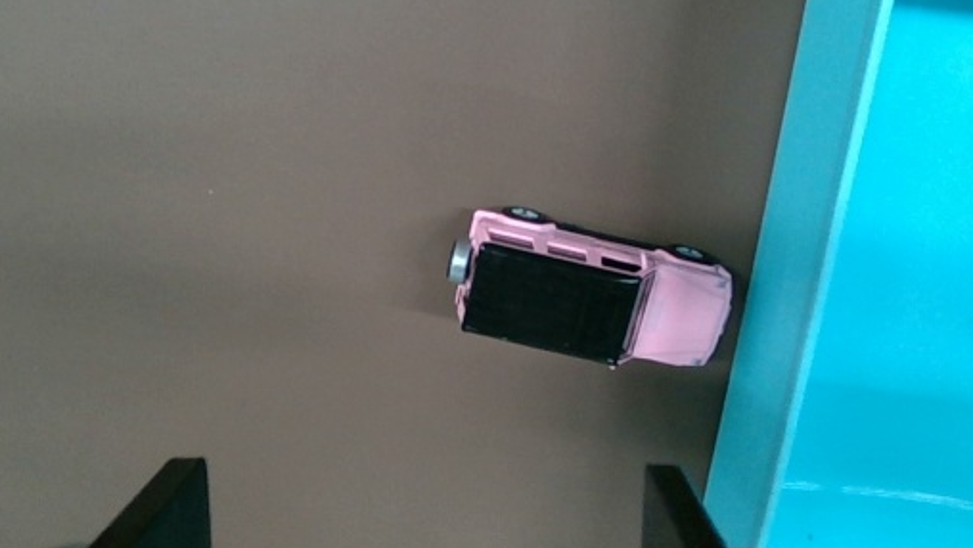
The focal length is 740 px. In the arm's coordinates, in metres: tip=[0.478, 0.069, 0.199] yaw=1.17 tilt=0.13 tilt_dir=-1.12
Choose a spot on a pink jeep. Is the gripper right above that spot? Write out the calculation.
Pink jeep: pixel (543, 282)
Going straight down, the gripper lands at: (482, 274)
Error right in the picture ≈ 0.025 m
Error up in the picture ≈ -0.003 m
Picture right, in the arm's axes = (cos(yaw), sin(yaw)) = (cos(1.17), sin(1.17)) = (0.390, 0.921)
Picture up, in the arm's axes = (-sin(yaw), cos(yaw)) = (-0.921, 0.390)
Move = error right × picture right + error up × picture up = 0.025 × (0.390, 0.921) + (-0.003) × (-0.921, 0.390) = (0.013, 0.022) m
Goal = tip + move = (0.478, 0.069) + (0.013, 0.022) = (0.491, 0.091) m
Length of the move = √(0.013² + 0.022²) = 0.026 m
Lined up (within 0.02 m)? 0.026 ≥ 0.02, so no
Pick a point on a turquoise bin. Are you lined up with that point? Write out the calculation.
Turquoise bin: pixel (905, 445)
Going straight down, the gripper lands at: (482, 274)
Error right in the picture ≈ 0.205 m
Error up in the picture ≈ -0.102 m
Picture right, in the arm's axes = (cos(yaw), sin(yaw)) = (cos(1.17), sin(1.17)) = (0.390, 0.921)
Picture up, in the arm's axes = (-sin(yaw), cos(yaw)) = (-0.921, 0.390)
Move = error right × picture right + error up × picture up = 0.205 × (0.390, 0.921) + (-0.102) × (-0.921, 0.390) = (0.174, 0.149) m
Goal = tip + move = (0.478, 0.069) + (0.174, 0.149) = (0.652, 0.218) m
Length of the move = √(0.174² + 0.149²) = 0.229 m
Lined up (within 0.02 m)? 0.229 ≥ 0.02, so no
